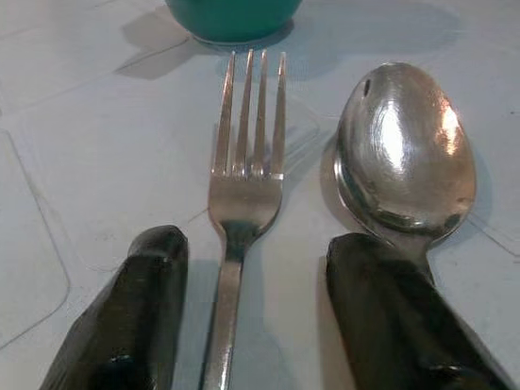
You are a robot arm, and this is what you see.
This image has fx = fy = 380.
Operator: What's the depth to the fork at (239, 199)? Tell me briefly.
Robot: Somewhere near 12.4 cm.
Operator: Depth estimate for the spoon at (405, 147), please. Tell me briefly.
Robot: Around 11.1 cm.
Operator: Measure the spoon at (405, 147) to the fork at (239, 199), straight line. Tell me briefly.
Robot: That's roughly 5.1 cm.
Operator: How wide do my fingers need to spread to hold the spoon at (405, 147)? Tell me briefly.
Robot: Around 4.9 cm, I'd say.
